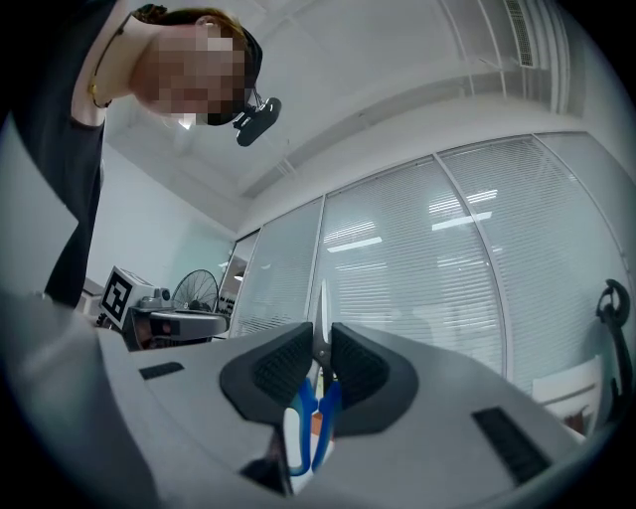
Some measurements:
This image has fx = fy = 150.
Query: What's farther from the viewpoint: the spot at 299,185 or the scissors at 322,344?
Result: The spot at 299,185.
